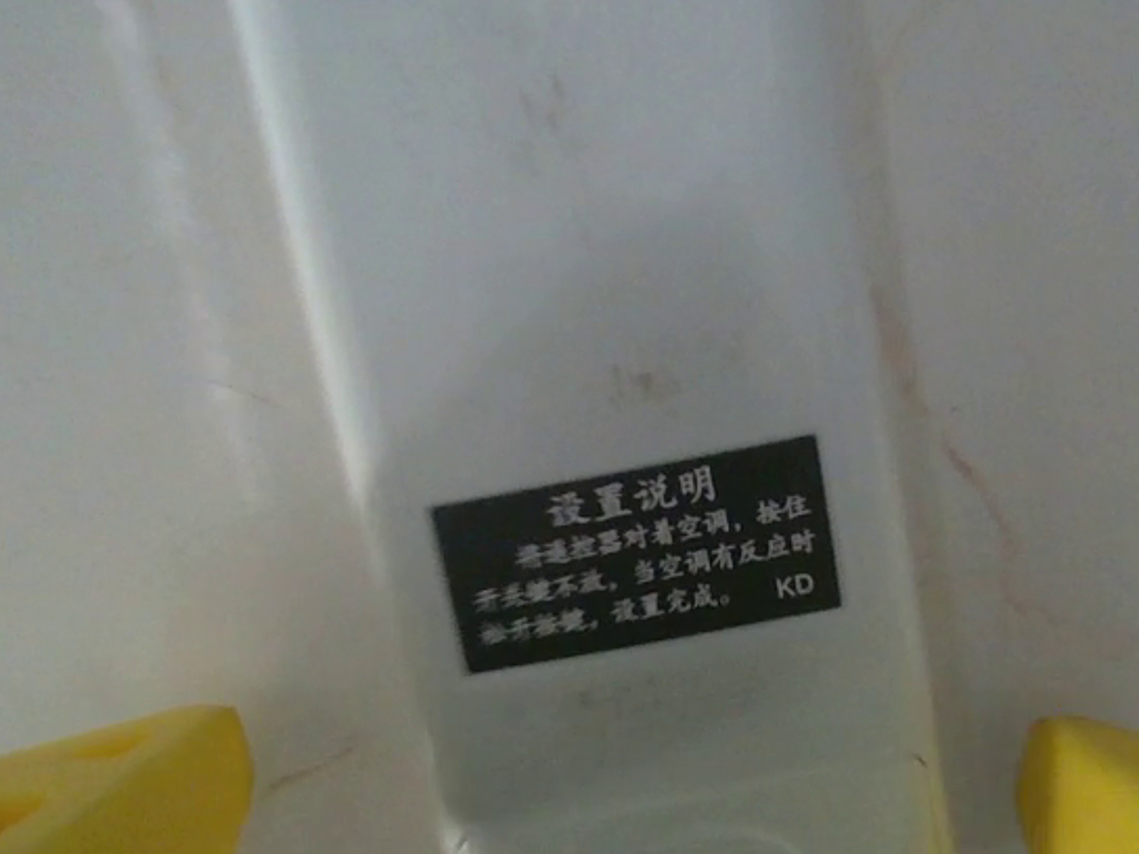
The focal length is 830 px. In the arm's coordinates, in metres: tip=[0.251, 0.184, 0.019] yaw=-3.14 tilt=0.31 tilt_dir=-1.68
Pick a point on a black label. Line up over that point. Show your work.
Black label: at (702, 545)
Where the gripper would land: (633, 750)
Gap right in the image ≈ 0.006 m
Gap up in the image ≈ 0.027 m
Image right, in the arm's axes = (cos(yaw), sin(yaw)) = (cos(-3.14), sin(-3.14)) = (-1.000, -0.002)
Image up, in the arm's axes = (-sin(yaw), cos(yaw)) = (0.002, -1.000)
Move = gap right * image right + gap up * image up = 0.006 * (-1.000, -0.002) + 0.027 * (0.002, -1.000) = (-0.006, -0.027) m
Target = tip + move = (0.251, 0.184) + (-0.006, -0.027) = (0.245, 0.157) m
Distance to move = sqrt((-0.006)^2 + (-0.027)^2) = 0.028 m
Lined up before moving (within 0.02 m)? 0.028 >= 0.02, so no
